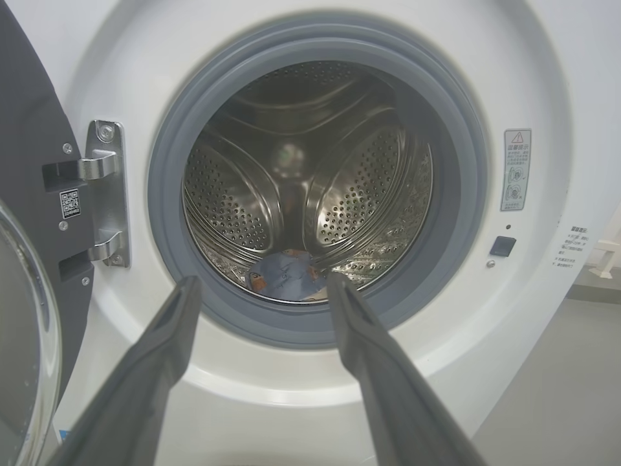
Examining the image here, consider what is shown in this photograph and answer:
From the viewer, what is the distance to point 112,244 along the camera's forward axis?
0.857ft

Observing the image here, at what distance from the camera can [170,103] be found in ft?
0.77

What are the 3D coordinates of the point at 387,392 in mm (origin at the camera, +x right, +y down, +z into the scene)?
(16, 34, 72)

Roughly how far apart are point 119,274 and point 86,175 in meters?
0.11

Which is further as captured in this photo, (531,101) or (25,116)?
(531,101)

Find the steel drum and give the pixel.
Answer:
[305,195]

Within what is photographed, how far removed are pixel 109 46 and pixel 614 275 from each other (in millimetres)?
1735

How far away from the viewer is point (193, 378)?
0.35 meters

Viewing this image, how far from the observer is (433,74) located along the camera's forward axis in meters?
0.26

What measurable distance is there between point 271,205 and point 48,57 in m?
0.43

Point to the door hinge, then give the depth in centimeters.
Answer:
(108,195), 24.8 centimeters

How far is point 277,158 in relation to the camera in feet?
1.89

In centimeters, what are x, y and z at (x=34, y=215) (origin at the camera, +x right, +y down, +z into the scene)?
(-16.5, -1.0, 17.1)

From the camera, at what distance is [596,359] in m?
0.98

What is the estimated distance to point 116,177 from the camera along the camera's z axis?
0.25m

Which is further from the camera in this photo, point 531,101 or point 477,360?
point 477,360

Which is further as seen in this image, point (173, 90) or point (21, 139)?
point (173, 90)

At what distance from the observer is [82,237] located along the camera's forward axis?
0.723 ft

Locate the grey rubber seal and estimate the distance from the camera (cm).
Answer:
(467, 195), 31.3 cm

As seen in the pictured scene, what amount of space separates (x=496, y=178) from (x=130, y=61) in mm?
327
